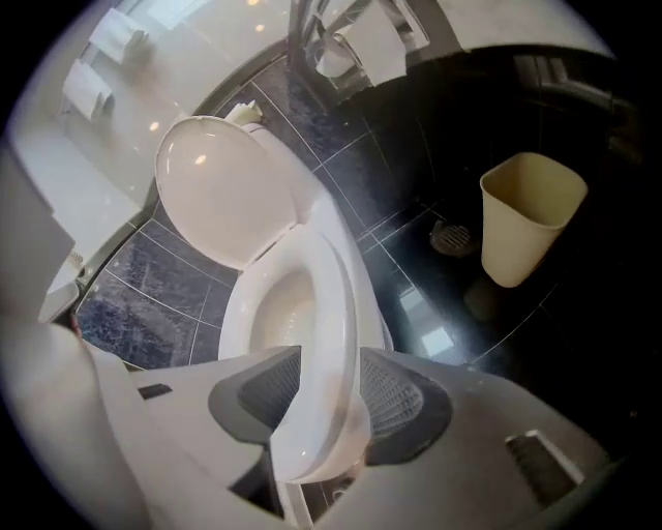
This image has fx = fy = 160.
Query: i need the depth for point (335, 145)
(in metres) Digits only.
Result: 0.496
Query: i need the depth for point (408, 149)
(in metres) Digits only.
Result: 0.539
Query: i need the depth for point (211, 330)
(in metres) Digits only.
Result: 0.512
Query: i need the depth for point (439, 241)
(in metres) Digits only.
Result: 0.558
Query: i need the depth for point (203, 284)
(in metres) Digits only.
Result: 0.586
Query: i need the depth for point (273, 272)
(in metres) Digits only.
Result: 0.375
